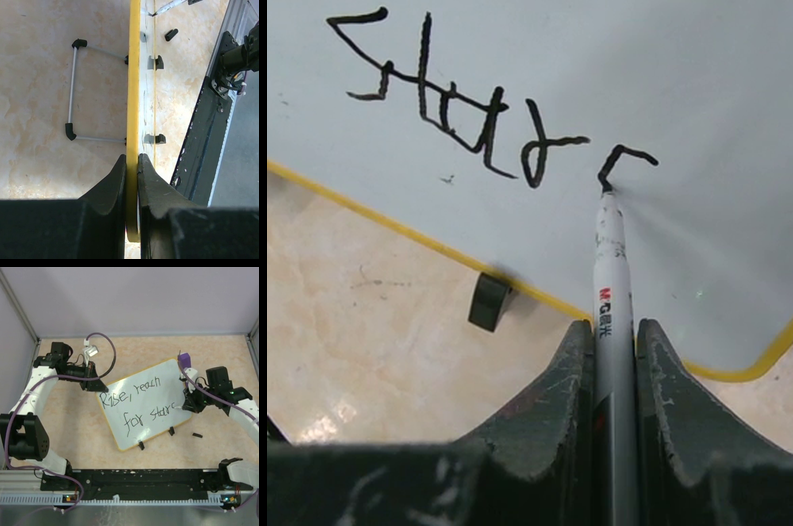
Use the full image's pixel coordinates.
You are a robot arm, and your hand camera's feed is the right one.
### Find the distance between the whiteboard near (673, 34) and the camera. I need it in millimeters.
It's roughly 133 millimeters from the lens.

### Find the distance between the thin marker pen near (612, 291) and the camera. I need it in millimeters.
It's roughly 146 millimeters from the lens.

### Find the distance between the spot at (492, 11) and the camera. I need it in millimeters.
It's roughly 156 millimeters from the lens.

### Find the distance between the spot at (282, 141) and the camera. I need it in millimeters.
It's roughly 264 millimeters from the lens.

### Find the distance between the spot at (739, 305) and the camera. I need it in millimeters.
It's roughly 192 millimeters from the lens.

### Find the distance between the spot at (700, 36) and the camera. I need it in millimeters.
It's roughly 129 millimeters from the lens.

